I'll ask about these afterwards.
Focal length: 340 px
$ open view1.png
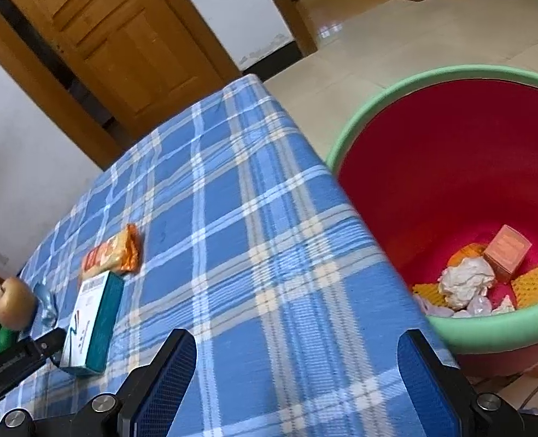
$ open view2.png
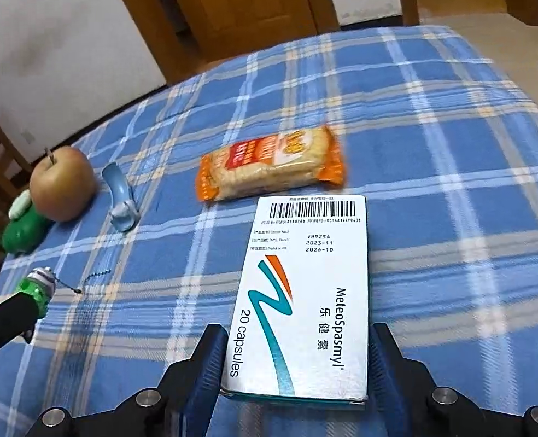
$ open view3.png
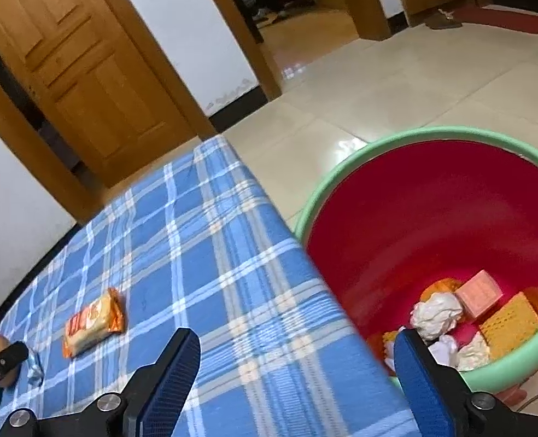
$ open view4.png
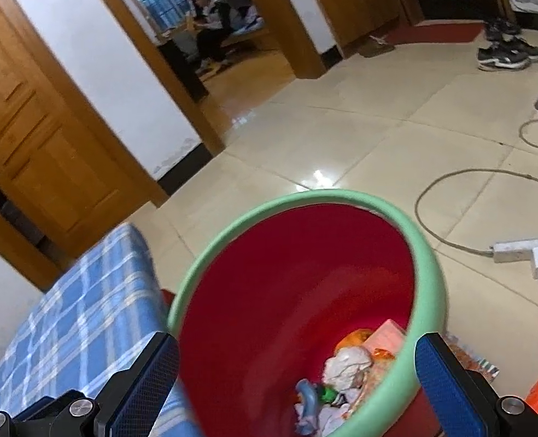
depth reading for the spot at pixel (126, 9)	1.429 m
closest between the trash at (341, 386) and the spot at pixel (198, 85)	The trash at (341, 386)
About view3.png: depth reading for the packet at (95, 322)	0.271 m
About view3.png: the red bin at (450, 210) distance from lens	0.332 m
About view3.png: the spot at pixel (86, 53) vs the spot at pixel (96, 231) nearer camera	The spot at pixel (96, 231)
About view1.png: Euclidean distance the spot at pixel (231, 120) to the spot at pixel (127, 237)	0.163 m
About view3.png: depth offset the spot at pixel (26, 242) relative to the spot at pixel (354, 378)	1.547 m
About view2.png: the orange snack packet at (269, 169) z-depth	0.195 m
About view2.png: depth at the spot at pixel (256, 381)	0.101 m
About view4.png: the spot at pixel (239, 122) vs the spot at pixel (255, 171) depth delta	0.618 m
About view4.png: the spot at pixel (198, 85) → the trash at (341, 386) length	3.577 m
